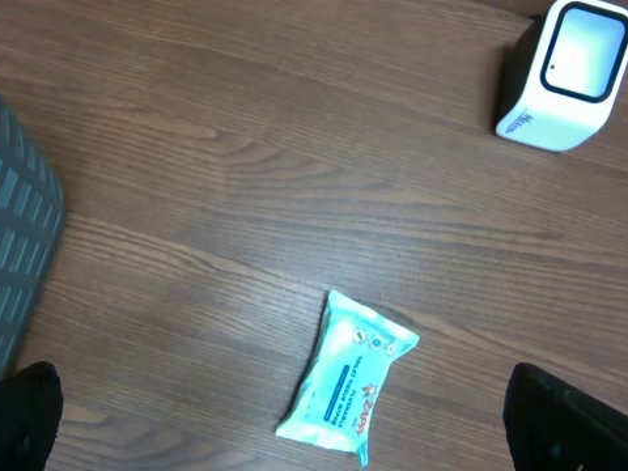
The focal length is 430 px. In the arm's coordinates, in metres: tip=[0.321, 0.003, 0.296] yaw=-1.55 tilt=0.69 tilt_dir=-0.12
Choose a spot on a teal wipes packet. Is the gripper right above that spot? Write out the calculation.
Teal wipes packet: pixel (363, 340)
Where the gripper would land: (237, 348)
Offset right in the image ≈ 0.108 m
Offset up in the image ≈ 0.009 m
Image right, in the arm's axes = (cos(yaw), sin(yaw)) = (cos(-1.55), sin(-1.55)) = (0.021, -1.000)
Image up, in the arm's axes = (-sin(yaw), cos(yaw)) = (1.000, 0.021)
Move = offset right × image right + offset up × image up = 0.108 × (0.021, -1.000) + 0.009 × (1.000, 0.021) = (0.011, -0.108) m
Goal = tip + move = (0.321, 0.003) + (0.011, -0.108) = (0.332, -0.105) m
Distance to move = √(0.011² + (-0.108)²) = 0.109 m
Lined up (within 0.02 m)? 0.109 ≥ 0.02, so no
